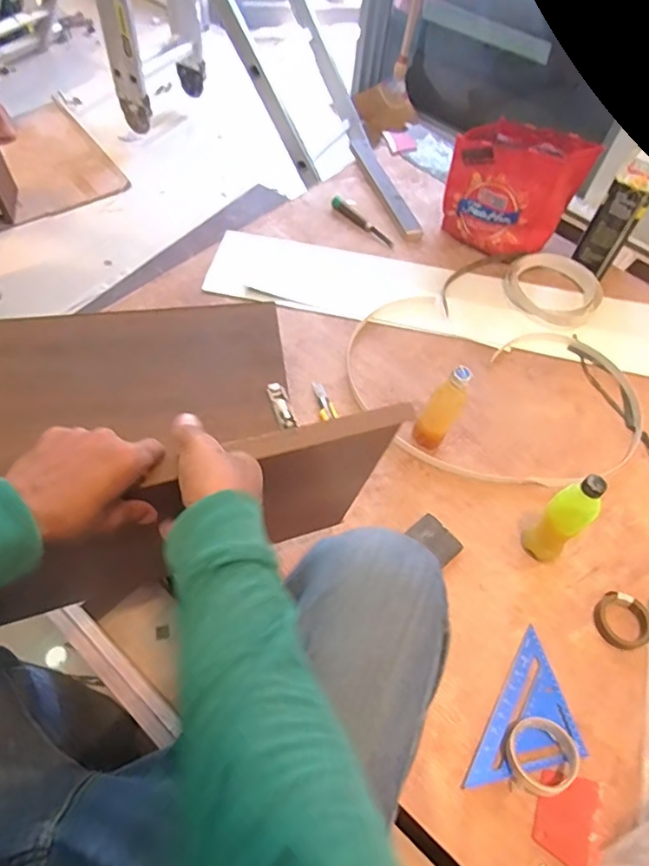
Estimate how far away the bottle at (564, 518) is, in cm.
83.5
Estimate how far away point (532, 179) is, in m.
1.18
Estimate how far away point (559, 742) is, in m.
0.72
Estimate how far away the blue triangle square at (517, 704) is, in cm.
77.1
